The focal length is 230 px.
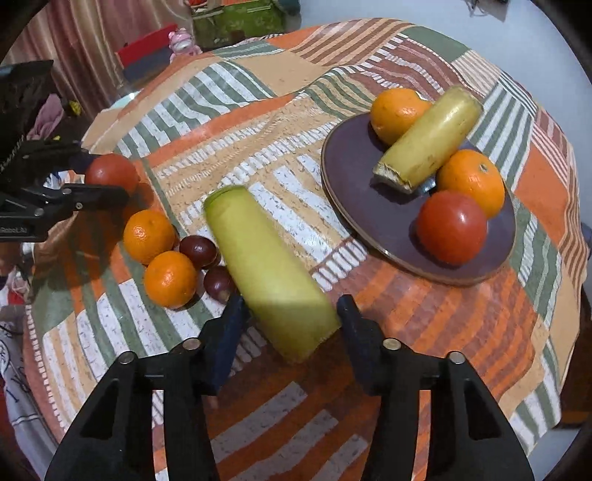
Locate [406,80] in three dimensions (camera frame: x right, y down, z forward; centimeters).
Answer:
(17.2, -24.1, 23.7)

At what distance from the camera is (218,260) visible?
142 mm

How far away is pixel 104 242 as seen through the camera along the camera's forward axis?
0.14 m

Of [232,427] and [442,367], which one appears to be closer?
[442,367]

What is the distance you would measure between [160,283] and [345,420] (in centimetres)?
12.5

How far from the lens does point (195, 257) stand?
131 millimetres

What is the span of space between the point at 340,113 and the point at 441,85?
0.21 meters

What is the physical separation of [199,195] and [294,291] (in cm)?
11.4

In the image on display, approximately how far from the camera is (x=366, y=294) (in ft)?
0.41

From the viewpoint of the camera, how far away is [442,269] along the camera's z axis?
12.4 cm

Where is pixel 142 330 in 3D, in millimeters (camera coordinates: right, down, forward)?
(-90, 52, 112)

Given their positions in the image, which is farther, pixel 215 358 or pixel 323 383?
pixel 323 383

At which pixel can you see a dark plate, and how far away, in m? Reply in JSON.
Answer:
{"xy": [355, 207], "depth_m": 0.152}

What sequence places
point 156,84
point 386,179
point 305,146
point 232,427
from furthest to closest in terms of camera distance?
point 156,84
point 305,146
point 386,179
point 232,427

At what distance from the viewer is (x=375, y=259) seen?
0.459 feet

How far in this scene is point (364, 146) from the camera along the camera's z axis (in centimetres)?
18.8

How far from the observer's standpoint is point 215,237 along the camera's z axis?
0.424 feet

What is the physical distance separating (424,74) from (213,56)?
32.9cm

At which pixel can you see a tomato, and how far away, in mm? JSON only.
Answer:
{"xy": [451, 225], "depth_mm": 109}
